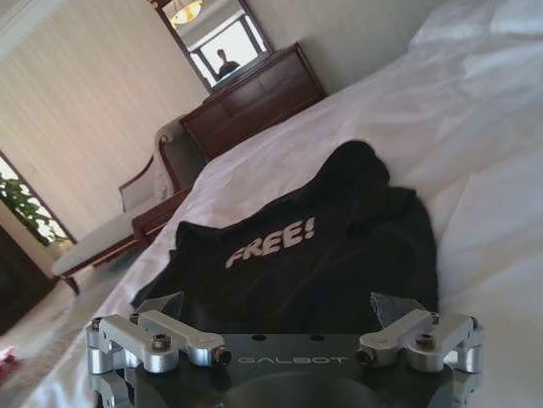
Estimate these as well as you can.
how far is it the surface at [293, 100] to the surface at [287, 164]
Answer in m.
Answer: About 2.23 metres.
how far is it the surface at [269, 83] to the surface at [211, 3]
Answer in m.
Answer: About 0.92 metres.
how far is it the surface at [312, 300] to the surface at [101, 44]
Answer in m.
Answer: About 3.90 metres.
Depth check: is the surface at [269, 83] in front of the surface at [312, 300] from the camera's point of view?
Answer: No.
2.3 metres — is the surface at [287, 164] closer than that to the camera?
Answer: Yes.
